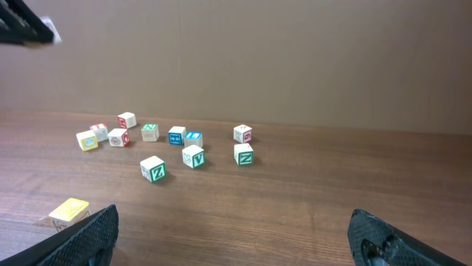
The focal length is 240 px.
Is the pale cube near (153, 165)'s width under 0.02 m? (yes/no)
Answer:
no
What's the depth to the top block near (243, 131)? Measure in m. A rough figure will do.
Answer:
approximately 0.52 m
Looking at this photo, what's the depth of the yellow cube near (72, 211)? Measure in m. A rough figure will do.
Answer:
approximately 0.27 m
